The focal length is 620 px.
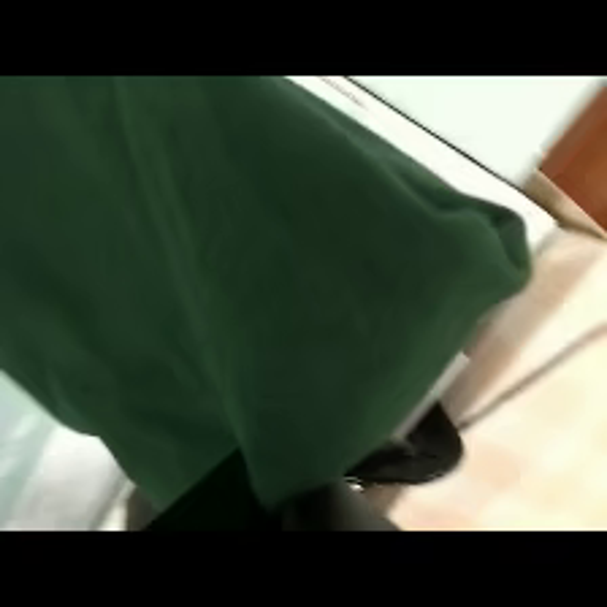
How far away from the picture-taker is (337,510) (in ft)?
0.458

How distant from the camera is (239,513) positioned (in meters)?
0.143

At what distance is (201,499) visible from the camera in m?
0.145
